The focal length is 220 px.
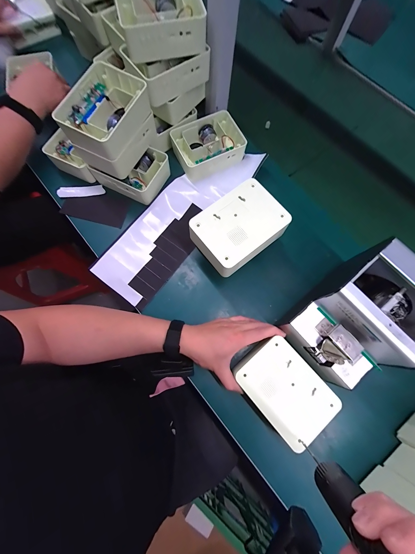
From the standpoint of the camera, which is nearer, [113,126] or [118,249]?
[113,126]

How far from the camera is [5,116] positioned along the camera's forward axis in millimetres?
434

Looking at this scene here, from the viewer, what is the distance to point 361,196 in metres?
0.572

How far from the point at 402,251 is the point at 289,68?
1.701 ft

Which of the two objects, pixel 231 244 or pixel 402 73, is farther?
pixel 402 73

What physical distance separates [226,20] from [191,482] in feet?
2.789

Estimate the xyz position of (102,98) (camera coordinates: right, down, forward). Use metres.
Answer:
(-0.185, -0.314, 0.383)

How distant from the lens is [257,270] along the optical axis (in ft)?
1.390

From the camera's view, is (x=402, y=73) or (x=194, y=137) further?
(x=402, y=73)

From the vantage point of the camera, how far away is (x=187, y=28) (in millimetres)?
356

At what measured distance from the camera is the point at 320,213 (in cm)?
59.9

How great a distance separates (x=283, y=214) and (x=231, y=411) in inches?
13.72

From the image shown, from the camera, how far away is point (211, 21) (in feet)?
1.192

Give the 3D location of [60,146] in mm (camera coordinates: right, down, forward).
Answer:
(-311, -274, 461)

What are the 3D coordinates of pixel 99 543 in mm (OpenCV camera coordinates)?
(-186, 460, 378)

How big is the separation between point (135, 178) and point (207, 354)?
369mm

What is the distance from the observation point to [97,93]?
0.385m

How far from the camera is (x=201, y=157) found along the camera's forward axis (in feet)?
1.590

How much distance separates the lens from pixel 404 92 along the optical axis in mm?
620

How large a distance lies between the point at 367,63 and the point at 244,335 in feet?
2.780

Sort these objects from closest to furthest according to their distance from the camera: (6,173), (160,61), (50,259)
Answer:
(160,61), (6,173), (50,259)

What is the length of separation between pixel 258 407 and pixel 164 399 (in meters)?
0.256

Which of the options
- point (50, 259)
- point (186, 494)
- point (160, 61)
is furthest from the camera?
point (50, 259)
